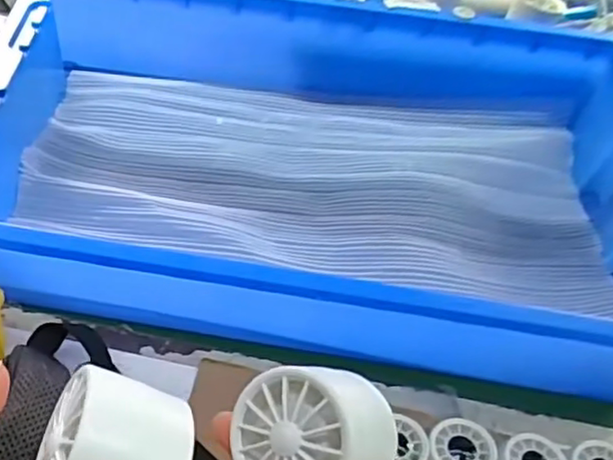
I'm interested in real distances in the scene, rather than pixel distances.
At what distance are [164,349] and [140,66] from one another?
380 mm

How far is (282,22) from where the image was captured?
2.510 feet

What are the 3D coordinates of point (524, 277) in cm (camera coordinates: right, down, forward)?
(18.9, 5.0, 66.9)

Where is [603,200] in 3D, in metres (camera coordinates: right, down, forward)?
(0.278, -0.018, 0.751)

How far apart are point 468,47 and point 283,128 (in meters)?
0.20

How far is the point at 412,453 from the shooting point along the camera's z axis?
481mm

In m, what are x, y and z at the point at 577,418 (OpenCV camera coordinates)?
(0.212, 0.158, 0.580)

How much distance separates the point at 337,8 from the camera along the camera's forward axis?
2.492 feet

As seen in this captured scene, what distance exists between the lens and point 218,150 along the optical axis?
2.386ft

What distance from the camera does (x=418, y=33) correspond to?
2.552ft

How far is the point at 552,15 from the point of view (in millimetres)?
923

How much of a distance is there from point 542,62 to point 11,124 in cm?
54.6

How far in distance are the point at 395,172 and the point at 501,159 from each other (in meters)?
0.13

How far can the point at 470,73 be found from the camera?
796 mm

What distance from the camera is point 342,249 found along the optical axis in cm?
65.7

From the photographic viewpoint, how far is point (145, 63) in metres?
0.78
